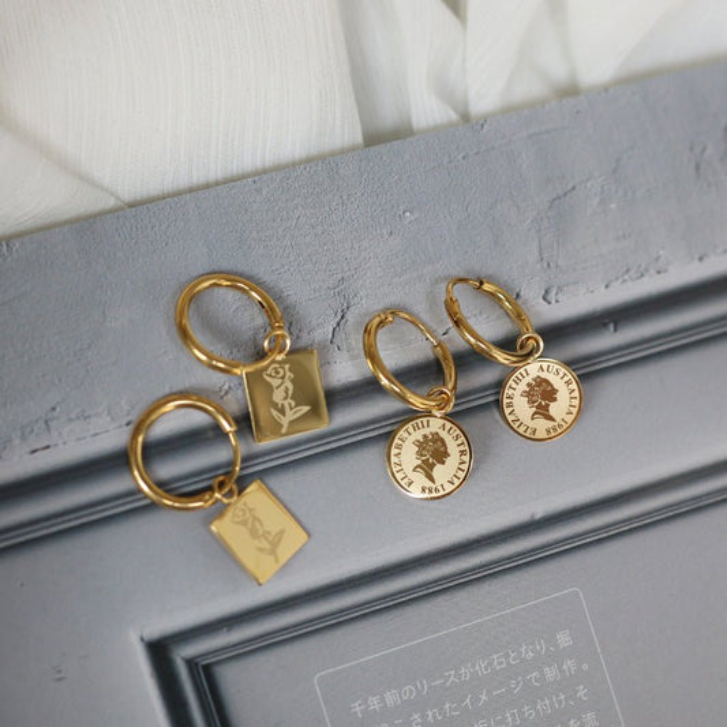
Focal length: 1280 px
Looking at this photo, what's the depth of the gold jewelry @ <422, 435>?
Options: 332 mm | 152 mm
152 mm
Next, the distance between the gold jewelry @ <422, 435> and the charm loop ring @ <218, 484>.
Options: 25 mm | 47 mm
25 mm
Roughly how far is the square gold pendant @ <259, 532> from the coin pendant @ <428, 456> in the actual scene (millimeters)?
22 mm.
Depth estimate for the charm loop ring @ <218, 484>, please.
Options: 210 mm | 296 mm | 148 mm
148 mm
